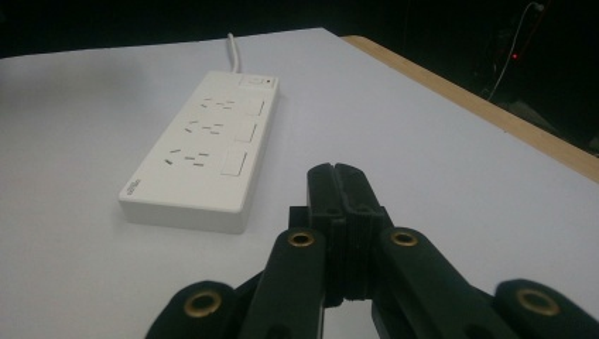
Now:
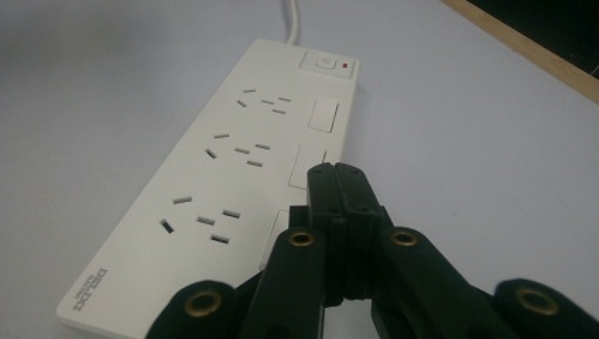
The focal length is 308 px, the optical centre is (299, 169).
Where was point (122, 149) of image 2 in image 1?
[129, 139]
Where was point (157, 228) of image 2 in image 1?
[163, 163]
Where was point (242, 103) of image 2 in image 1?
[204, 105]
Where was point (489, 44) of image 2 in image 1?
[373, 64]
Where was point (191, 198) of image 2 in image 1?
[180, 149]
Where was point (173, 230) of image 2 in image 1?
[172, 163]
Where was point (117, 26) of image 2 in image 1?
[109, 71]
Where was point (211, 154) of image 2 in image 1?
[188, 130]
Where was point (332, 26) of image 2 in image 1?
[264, 61]
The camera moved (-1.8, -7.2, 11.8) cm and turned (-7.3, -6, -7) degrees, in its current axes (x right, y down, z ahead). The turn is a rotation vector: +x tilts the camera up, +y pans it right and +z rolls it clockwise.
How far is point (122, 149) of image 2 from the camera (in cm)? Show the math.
Match in image 1: (129, 139)
Lens distortion: small
With the camera's turn undone = (129, 139) rotated by (7.3, 6, 7) degrees = (172, 83)
Disparity in y = 83 - 149 = -66 px
Pixels from centre = 83 - 169 = -86 px
Depth = (focal length * move down - pixels from centre * move ahead) / disparity = (308 * (-7.2) - (-86) * 11.8) / (-66) = (-2217.6 - (-1014.8)) / (-66) = -1202.8 / (-66) = 18.2 cm
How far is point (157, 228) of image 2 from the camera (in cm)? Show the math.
Match in image 1: (163, 163)
Lens distortion: small
With the camera's turn undone = (163, 163) rotated by (7.3, 6, 7) degrees = (202, 110)
Disparity in y = 110 - 228 = -118 px
Pixels from centre = 110 - 169 = -59 px
Depth = (focal length * move down - pixels from centre * move ahead) / disparity = (308 * (-7.2) - (-59) * 11.8) / (-118) = (-2217.6 - (-696.2)) / (-118) = -1521.4 / (-118) = 12.9 cm
